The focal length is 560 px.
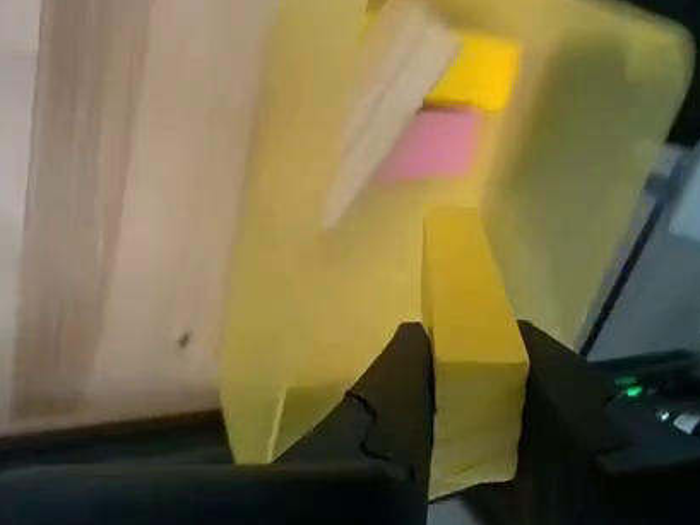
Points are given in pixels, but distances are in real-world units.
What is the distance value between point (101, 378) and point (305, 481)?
0.621 feet

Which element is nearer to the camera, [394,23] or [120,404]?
[394,23]

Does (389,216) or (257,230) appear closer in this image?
(257,230)

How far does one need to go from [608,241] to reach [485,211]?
0.063 meters

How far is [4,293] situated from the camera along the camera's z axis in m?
0.174

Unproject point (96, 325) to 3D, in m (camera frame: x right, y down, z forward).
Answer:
(-0.084, 0.021, 0.192)

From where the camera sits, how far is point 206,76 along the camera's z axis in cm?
16.8

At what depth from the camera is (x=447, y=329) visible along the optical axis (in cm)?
8.8

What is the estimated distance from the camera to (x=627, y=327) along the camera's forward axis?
214.0 cm

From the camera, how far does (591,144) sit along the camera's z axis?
20.3 centimetres

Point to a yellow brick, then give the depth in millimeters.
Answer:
(468, 354), 81 millimeters

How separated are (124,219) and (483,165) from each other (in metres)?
0.143

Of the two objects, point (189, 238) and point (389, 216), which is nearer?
point (189, 238)

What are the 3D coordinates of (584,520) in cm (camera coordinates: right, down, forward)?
(2.3, 2.6, 5.3)

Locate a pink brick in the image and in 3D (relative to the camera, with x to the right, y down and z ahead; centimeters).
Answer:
[428,147], at (2.9, -4.2, 20.1)

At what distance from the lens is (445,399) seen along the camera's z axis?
8.1cm

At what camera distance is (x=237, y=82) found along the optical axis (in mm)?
173

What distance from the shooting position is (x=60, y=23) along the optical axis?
0.146 meters

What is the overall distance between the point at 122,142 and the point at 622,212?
166 mm
